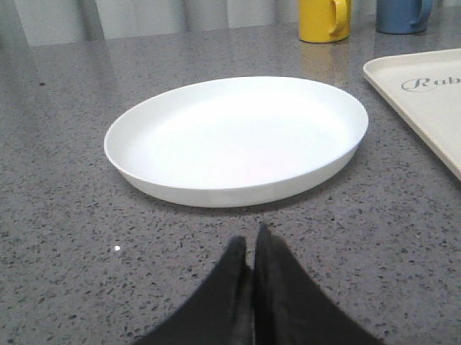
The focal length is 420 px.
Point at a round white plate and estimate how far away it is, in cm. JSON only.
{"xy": [237, 139], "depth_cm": 32.0}
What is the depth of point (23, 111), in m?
0.413
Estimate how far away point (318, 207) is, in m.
0.235
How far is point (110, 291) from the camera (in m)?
0.193
